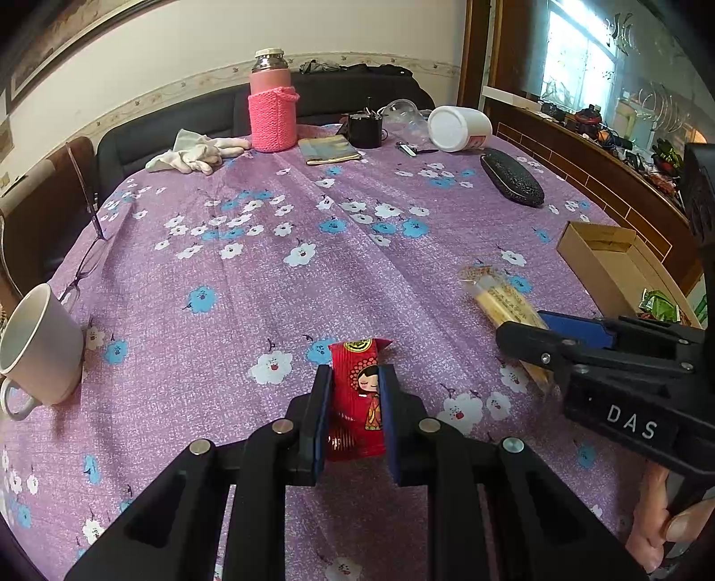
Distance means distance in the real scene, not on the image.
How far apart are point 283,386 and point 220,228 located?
0.187m

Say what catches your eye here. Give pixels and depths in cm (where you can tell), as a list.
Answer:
- red snack packet (358, 398): 11.0 cm
- pink flask (273, 112): 34.5 cm
- cloth (197, 152): 33.9 cm
- white jar (458, 130): 37.0 cm
- black case (512, 183): 29.0 cm
- white mug (38, 344)

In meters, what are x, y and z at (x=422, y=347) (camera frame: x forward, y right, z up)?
(0.163, 0.041, -0.028)

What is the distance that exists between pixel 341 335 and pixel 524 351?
10.8 centimetres

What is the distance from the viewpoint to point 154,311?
0.177 meters

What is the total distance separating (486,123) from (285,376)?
517 mm

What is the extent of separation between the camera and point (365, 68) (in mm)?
1089

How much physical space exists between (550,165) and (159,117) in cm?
179.6

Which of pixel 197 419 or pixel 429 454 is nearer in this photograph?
pixel 429 454

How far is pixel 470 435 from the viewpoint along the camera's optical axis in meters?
0.127

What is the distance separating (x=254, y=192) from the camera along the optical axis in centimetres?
30.1

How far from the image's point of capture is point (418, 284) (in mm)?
198

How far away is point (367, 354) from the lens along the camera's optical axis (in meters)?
0.126

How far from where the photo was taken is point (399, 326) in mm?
173

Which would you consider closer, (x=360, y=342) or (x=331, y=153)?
(x=360, y=342)

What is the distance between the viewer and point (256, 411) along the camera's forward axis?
0.136 metres

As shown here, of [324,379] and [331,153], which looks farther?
[331,153]

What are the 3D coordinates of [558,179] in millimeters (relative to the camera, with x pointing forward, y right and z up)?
(381, 387, 231)
